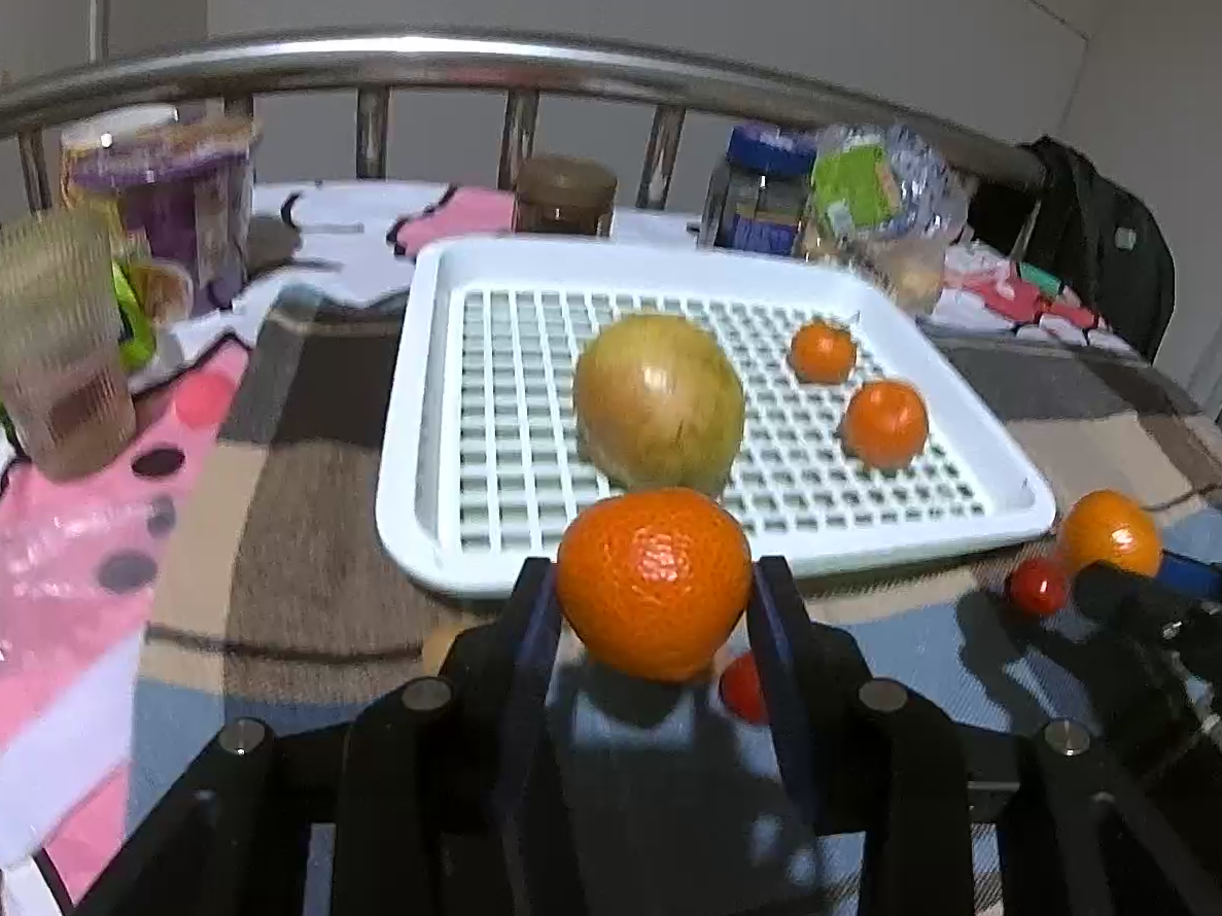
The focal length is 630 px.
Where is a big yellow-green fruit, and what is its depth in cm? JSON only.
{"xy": [660, 401], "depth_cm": 22.7}
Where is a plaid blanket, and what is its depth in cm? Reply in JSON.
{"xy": [290, 527], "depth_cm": 21.5}
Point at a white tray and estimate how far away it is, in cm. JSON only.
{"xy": [423, 485], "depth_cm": 23.0}
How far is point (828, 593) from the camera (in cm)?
25.7
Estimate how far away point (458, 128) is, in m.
1.437
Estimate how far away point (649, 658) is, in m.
0.102
